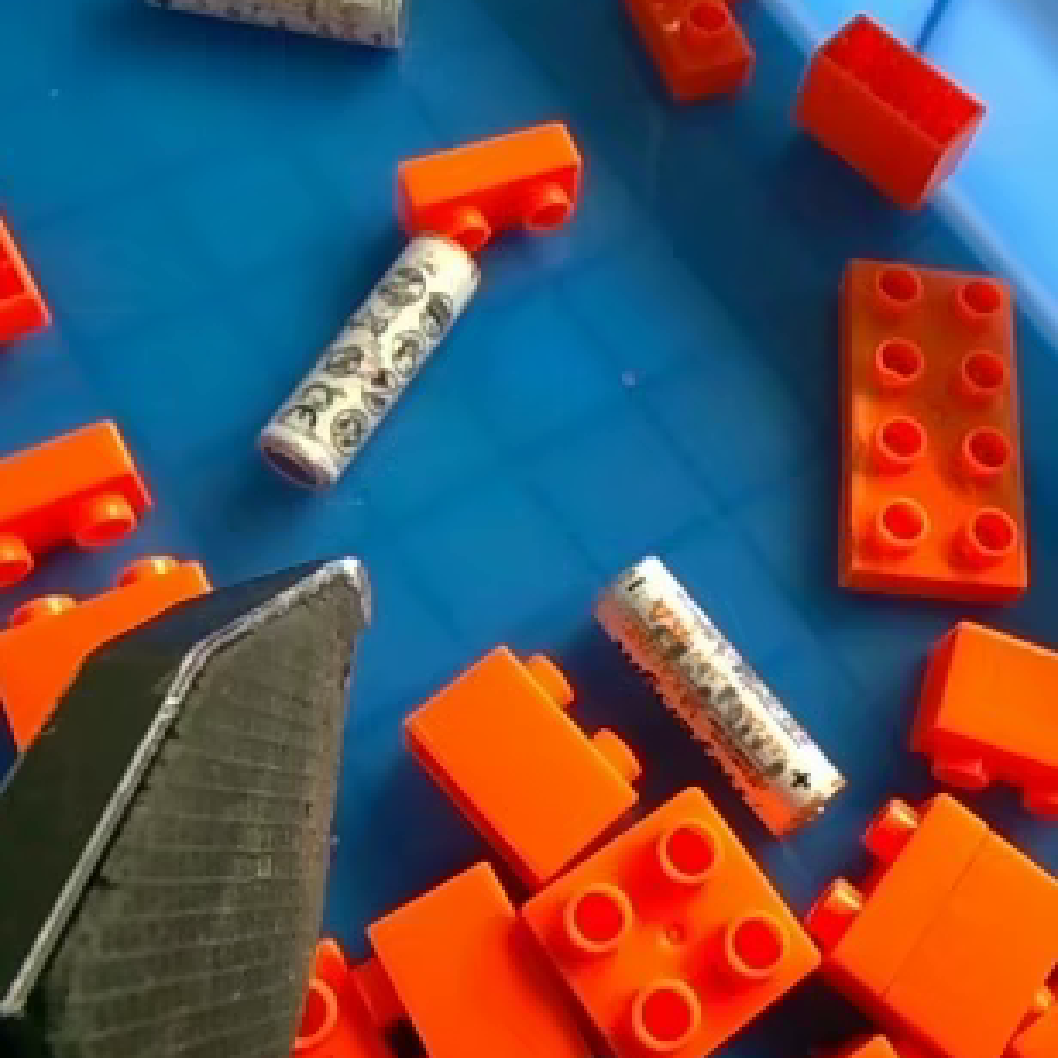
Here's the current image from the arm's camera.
Side to side, the width of the orange brick at pixel 671,936 is about 3 centimeters.
